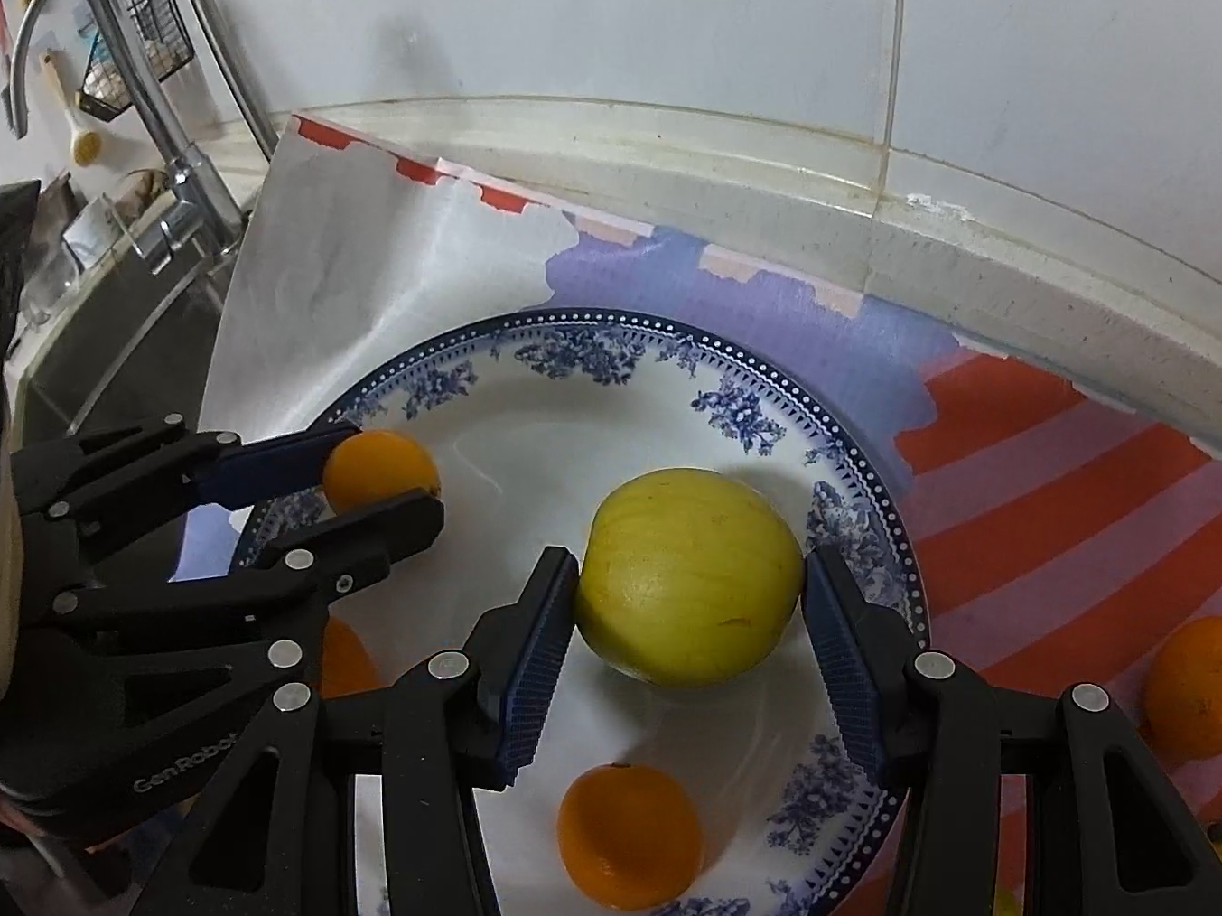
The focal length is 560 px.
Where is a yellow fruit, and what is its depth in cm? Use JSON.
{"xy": [692, 573], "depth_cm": 9.9}
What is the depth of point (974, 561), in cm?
14.0
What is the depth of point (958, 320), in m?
0.175
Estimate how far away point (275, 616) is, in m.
0.086
